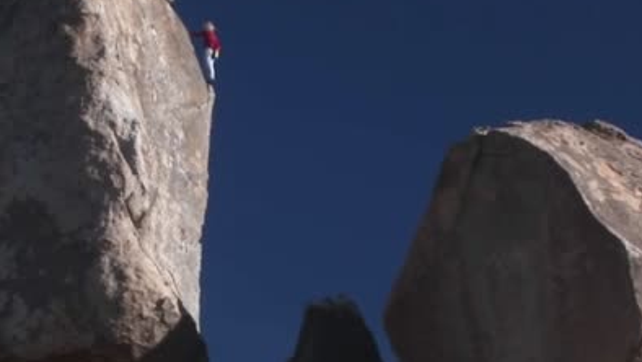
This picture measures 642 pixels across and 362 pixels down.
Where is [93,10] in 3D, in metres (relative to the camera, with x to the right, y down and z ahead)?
(-1.18, -0.88, 8.60)

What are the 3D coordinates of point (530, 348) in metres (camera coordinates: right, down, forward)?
(1.09, 0.87, 8.57)

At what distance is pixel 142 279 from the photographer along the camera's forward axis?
7.97m

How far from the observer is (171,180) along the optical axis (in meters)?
9.05

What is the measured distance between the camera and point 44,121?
829 cm

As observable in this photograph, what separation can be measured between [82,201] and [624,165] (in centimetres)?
306

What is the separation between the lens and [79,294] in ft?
25.7

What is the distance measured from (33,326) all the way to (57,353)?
0.57ft

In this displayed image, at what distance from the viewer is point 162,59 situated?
944 centimetres

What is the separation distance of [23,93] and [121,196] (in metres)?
0.82

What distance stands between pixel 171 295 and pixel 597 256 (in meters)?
2.13

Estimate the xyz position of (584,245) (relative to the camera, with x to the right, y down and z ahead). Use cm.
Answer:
(133, 33, 833)

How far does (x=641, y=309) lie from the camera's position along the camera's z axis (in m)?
8.05

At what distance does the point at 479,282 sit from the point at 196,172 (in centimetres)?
176

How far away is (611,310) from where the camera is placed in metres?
8.15

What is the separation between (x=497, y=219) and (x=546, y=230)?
406mm

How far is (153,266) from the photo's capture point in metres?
8.09

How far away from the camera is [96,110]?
8.26 m
